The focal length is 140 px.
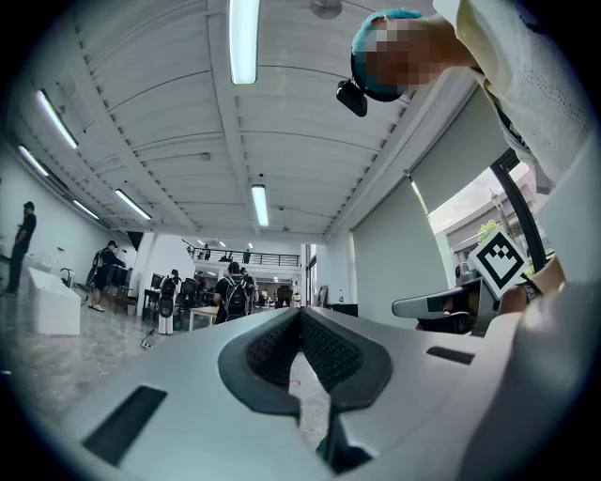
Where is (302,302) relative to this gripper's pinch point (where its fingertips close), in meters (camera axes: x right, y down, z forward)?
(0.095, 3.145, 6.628)

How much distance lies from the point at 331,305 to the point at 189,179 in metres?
3.32

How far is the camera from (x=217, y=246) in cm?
624.9

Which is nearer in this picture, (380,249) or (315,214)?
(380,249)

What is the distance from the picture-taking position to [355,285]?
9.097 ft

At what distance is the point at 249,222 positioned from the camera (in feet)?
11.97

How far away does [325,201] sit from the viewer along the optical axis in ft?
9.31

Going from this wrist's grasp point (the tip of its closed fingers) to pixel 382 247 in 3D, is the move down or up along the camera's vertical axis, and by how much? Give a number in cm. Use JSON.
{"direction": "down", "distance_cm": 10.0}

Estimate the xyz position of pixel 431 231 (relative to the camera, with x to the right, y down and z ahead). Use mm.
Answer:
(1499, -76, 1292)

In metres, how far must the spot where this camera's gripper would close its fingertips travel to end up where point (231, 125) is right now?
1.93

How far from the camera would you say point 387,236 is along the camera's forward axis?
204.0 cm

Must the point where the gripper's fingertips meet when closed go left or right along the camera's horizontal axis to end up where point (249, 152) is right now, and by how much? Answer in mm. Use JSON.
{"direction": "left", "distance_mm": 734}

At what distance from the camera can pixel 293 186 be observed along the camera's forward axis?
2.45 m

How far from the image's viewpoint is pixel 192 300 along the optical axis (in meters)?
3.70

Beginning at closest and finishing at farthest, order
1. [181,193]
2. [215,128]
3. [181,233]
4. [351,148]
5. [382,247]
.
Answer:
1. [215,128]
2. [351,148]
3. [382,247]
4. [181,193]
5. [181,233]

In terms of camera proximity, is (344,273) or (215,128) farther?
(344,273)

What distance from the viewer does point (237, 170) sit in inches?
70.05

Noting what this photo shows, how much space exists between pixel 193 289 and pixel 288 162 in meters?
4.68

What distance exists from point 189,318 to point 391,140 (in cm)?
569.6

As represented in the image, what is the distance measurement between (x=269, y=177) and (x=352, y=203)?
1.61m

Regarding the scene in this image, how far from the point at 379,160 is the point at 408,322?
224.4 cm

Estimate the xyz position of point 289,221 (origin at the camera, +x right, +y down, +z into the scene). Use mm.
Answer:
(-285, -437, 3621)

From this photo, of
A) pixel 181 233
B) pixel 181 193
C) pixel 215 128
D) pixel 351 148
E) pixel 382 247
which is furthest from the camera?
pixel 181 233

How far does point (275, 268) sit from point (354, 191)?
5.49 metres

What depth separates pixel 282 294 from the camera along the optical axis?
4.59 m

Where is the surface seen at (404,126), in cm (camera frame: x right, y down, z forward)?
(121.5, -131.7, 118.6)

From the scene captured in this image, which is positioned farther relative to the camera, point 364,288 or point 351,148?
point 364,288
